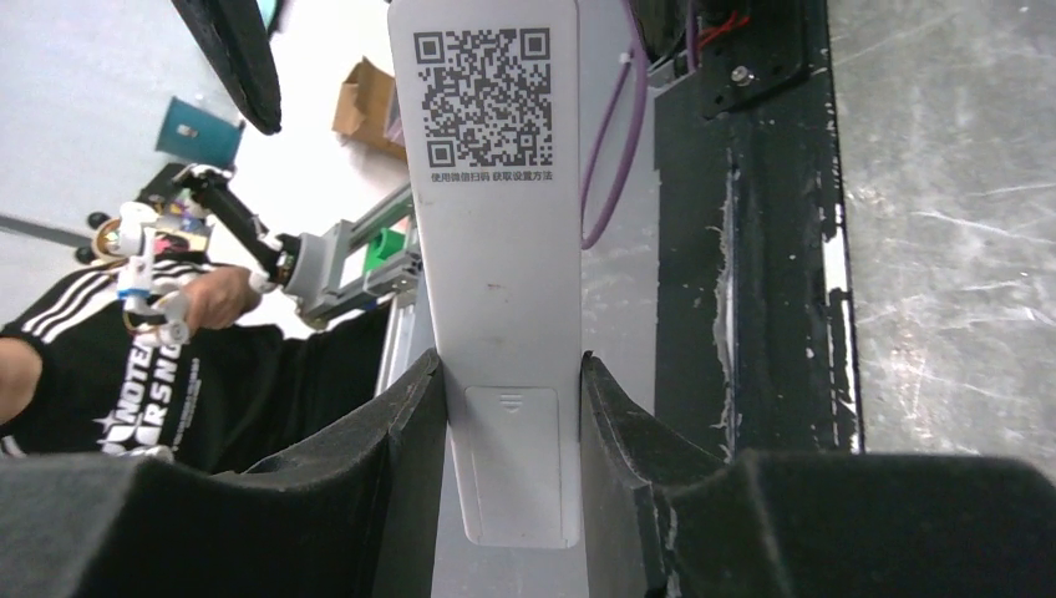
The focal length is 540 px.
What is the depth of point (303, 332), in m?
1.11
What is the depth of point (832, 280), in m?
0.27
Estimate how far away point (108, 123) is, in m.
2.16
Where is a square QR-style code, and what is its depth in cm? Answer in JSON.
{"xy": [486, 65], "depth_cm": 10.0}
